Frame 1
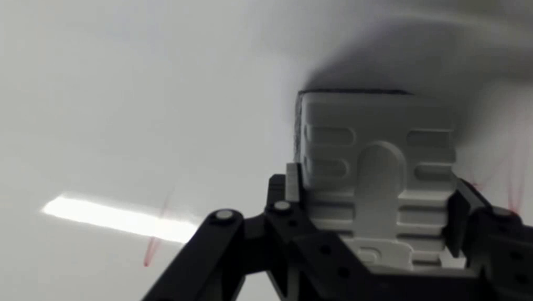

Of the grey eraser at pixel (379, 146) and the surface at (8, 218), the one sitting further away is the surface at (8, 218).
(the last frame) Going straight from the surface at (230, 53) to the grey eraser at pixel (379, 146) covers 3.6 in.
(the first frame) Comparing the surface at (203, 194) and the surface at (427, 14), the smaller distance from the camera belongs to the surface at (427, 14).
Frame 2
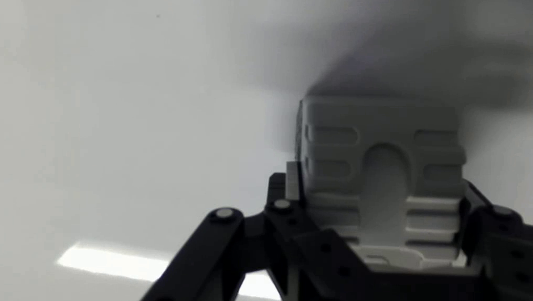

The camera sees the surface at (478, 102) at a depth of 6.9 in.
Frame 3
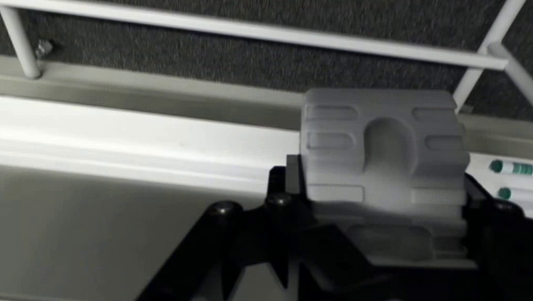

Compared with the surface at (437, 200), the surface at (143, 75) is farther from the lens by 40.8 in.
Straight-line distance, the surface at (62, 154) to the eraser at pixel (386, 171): 18.6 in.
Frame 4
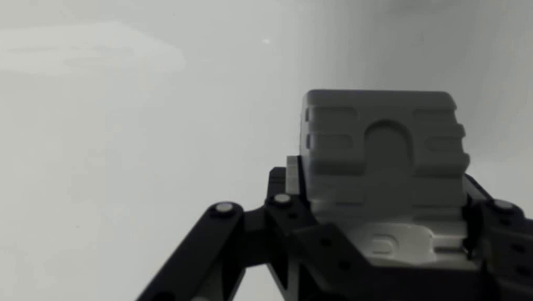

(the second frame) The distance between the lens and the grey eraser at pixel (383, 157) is 5.9 in.
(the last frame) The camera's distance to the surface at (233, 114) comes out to 12.8 in.
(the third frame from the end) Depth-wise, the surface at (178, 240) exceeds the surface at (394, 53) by 2.4 in.
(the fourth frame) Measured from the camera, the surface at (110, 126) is 13.7 in away.
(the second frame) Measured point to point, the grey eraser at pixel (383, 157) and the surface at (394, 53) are 2.0 in apart.
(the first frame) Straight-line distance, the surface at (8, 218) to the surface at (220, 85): 7.3 in.
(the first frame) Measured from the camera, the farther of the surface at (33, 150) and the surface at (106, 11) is the surface at (33, 150).
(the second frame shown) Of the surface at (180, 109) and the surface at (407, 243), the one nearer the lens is the surface at (407, 243).
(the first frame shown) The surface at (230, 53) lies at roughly 7.8 in from the camera.
